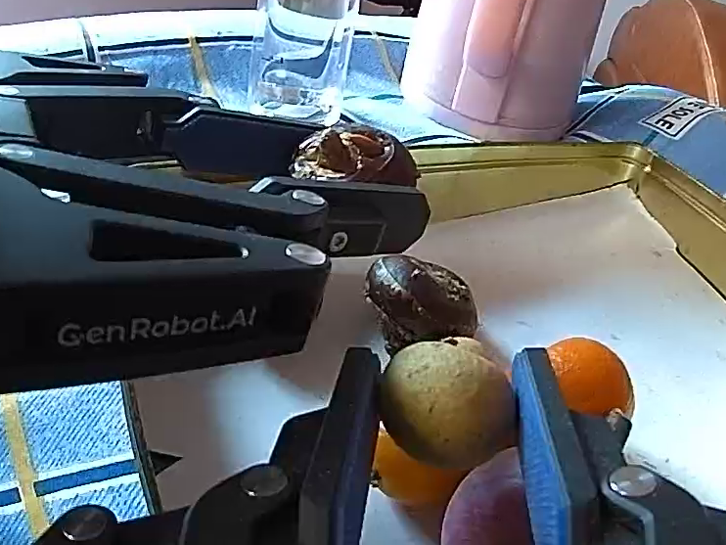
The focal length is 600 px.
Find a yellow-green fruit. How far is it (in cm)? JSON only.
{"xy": [446, 400], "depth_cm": 10.5}
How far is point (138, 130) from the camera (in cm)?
15.2
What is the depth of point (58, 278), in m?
0.07
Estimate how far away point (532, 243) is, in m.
0.30
